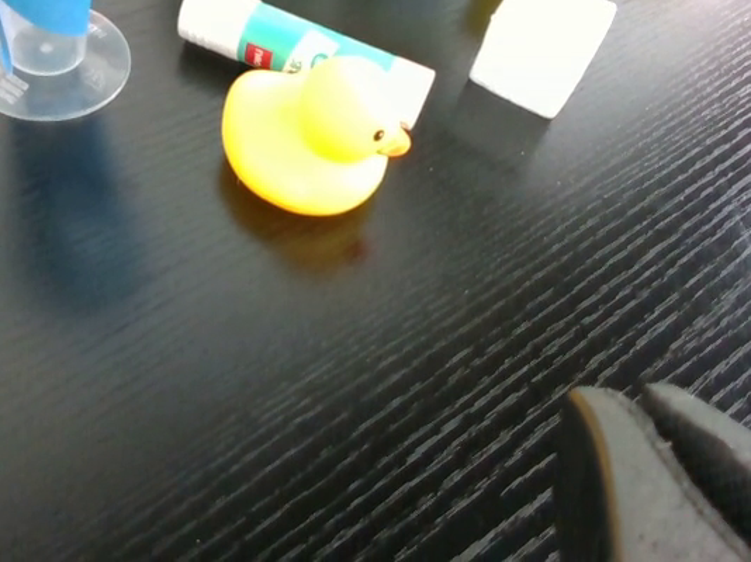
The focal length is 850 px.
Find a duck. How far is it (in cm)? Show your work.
Position in the image: (308, 139)
Edge pixels: (225, 154), (402, 124)
Span in pixels = √((402 − 225)² + (154 − 124)²) = 180 px
True span ≈ 5.3 cm
Depth = focal length × true span ÷ span in pixels = 850 × 5.3 ÷ 180 = 25.0 cm
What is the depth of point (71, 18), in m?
0.25
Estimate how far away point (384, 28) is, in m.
0.31
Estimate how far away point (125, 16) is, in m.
0.29
